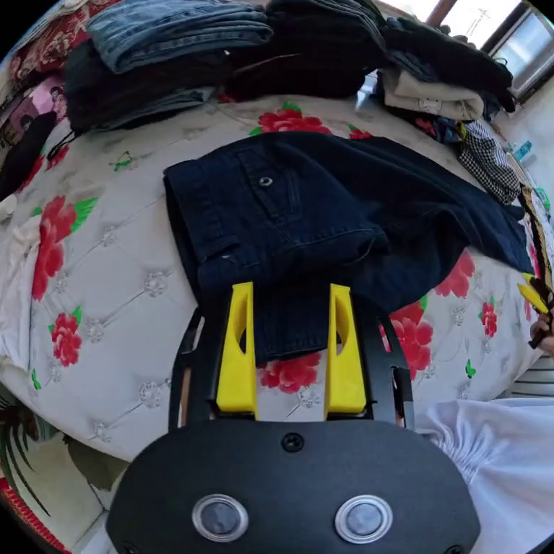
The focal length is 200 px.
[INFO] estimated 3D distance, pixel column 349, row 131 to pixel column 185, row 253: 52.6 cm
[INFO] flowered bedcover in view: true
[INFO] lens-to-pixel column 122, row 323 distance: 27.2 cm
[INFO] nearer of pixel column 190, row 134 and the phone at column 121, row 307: not in frame
